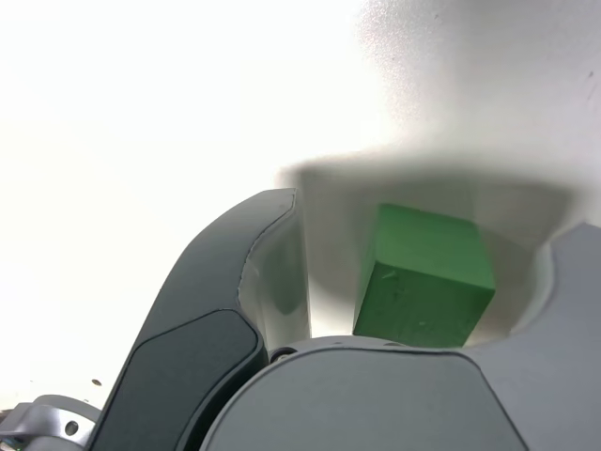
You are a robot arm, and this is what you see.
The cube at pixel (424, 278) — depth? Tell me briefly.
Somewhere near 0.120 metres.
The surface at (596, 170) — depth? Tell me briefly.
Somewhere near 0.127 metres.
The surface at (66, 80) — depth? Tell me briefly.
Somewhere near 0.151 metres.
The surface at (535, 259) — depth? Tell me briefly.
Somewhere near 0.151 metres.
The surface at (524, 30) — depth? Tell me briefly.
Somewhere near 0.109 metres.
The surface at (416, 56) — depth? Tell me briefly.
Somewhere near 0.119 metres.
